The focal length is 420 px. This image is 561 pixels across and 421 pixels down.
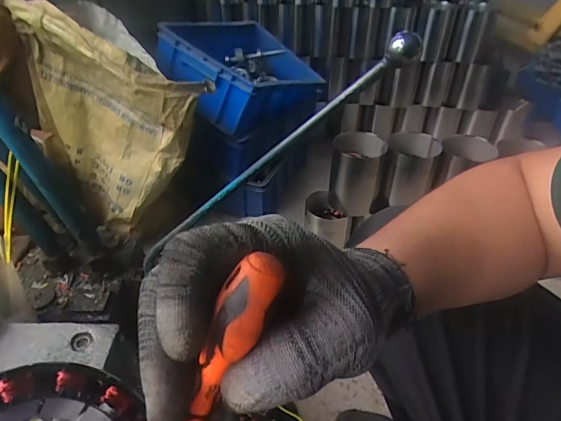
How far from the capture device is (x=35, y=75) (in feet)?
2.931

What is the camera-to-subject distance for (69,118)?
0.937 meters

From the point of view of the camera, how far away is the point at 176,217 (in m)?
1.290

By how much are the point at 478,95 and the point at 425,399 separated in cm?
154.9

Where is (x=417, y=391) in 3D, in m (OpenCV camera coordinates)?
(0.131, 0.173, 0.398)

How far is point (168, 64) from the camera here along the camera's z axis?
107.6cm

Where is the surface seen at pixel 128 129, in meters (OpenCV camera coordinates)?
(-0.336, -0.178, 0.923)

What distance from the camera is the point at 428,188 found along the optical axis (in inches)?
39.73

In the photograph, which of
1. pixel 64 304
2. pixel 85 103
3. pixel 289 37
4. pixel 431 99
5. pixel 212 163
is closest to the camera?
pixel 64 304

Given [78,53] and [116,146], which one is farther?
[116,146]

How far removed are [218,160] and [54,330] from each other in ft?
2.457

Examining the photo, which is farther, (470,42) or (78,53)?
(470,42)

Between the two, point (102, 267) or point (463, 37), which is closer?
point (102, 267)

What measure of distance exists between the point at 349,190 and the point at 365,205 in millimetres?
64

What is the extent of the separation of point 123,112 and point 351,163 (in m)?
0.514

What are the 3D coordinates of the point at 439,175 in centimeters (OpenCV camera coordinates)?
(38.3, -8.4, 100.6)

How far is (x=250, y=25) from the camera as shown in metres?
1.320

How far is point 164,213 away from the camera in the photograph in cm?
127.6

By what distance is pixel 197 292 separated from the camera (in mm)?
156

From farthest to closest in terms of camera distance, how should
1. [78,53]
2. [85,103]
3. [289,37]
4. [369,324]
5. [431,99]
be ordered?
1. [431,99]
2. [289,37]
3. [85,103]
4. [78,53]
5. [369,324]

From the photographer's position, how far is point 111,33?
0.954m

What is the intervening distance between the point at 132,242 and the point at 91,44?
42.1cm

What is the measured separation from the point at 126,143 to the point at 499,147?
861 mm
